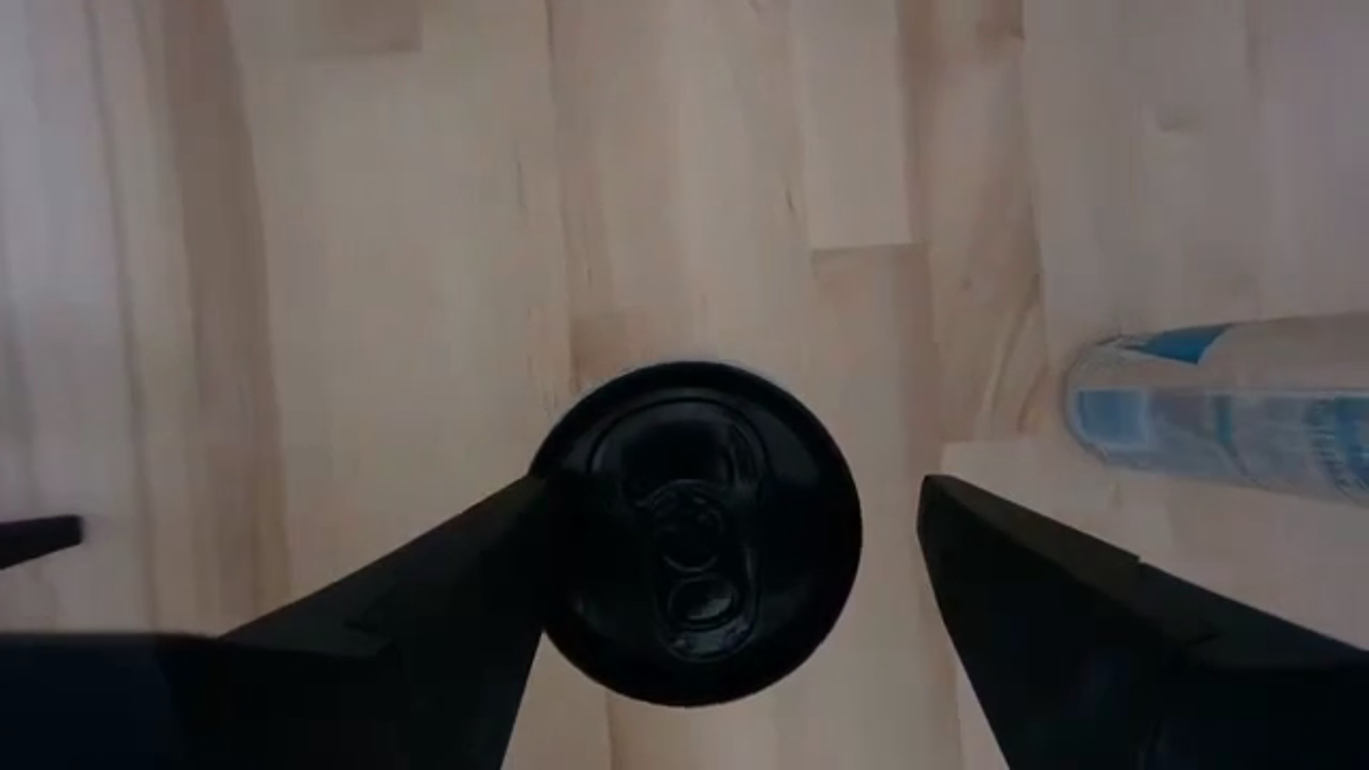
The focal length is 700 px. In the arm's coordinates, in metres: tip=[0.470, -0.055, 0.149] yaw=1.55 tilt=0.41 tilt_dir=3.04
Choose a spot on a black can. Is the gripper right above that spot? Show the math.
Black can: pixel (696, 561)
Where the gripper would land: (752, 511)
Offset right in the picture ≈ -0.009 m
Offset up in the picture ≈ -0.007 m
Picture right, in the arm's axes = (cos(yaw), sin(yaw)) = (cos(1.55), sin(1.55)) = (0.021, 1.000)
Picture up, in the arm's axes = (-sin(yaw), cos(yaw)) = (-1.000, 0.021)
Move = offset right * picture right + offset up * picture up = -0.009 * (0.021, 1.000) + (-0.007) * (-1.000, 0.021) = (0.007, -0.009) m
Goal = tip + move = (0.470, -0.055) + (0.007, -0.009) = (0.477, -0.064) m
Length of the move = sqrt(0.007^2 + (-0.009)^2) = 0.011 m
Lined up (within 0.02 m)? 0.011 < 0.02, so yes
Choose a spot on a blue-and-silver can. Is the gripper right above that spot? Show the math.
Blue-and-silver can: pixel (1224, 407)
Where the gripper would land: (752, 511)
Offset right in the picture ≈ 0.147 m
Offset up in the picture ≈ 0.020 m
Picture right, in the arm's axes = (cos(yaw), sin(yaw)) = (cos(1.55), sin(1.55)) = (0.021, 1.000)
Picture up, in the arm's axes = (-sin(yaw), cos(yaw)) = (-1.000, 0.021)
Move = offset right * picture right + offset up * picture up = 0.147 * (0.021, 1.000) + 0.020 * (-1.000, 0.021) = (-0.017, 0.147) m
Goal = tip + move = (0.470, -0.055) + (-0.017, 0.147) = (0.453, 0.092) m
Length of the move = sqrt((-0.017)^2 + 0.147^2) = 0.148 m
Lined up (within 0.02 m)? 0.148 >= 0.02, so no
